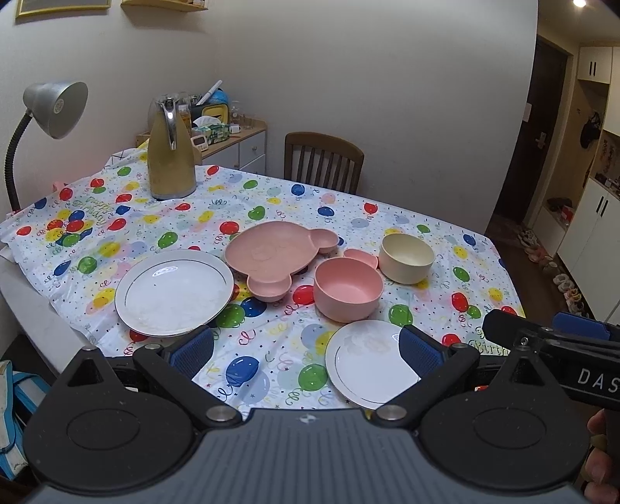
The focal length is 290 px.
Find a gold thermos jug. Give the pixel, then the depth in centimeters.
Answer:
(171, 155), 66.9 centimeters

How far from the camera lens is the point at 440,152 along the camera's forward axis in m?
1.267

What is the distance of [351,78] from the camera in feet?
3.922

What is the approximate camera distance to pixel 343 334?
1.384ft

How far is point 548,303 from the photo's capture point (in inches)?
65.91

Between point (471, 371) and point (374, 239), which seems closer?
point (471, 371)

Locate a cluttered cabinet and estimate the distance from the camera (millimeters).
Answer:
(233,140), 1189 millimeters

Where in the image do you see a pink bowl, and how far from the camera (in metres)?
(348, 289), 0.511 metres

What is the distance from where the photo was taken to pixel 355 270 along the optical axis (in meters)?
0.505

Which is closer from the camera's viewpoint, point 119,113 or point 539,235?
point 119,113

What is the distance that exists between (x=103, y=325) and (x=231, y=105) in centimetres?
133.5

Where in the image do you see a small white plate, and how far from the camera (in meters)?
[370, 363], 0.393 meters

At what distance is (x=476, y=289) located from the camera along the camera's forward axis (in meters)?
0.550

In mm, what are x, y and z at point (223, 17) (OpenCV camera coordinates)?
(-453, -1307, 1116)

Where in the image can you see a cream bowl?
(407, 258)

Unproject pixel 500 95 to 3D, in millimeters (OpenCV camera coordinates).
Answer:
(927, -779, 992)

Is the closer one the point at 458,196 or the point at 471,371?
the point at 471,371

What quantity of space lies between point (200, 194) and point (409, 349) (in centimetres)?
77.0

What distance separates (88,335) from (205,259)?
0.254m

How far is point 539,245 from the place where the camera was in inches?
88.12

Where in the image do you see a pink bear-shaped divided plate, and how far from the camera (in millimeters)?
[271,252], 583 millimeters

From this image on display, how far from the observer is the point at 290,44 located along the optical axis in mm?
1160

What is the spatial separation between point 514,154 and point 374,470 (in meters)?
3.328
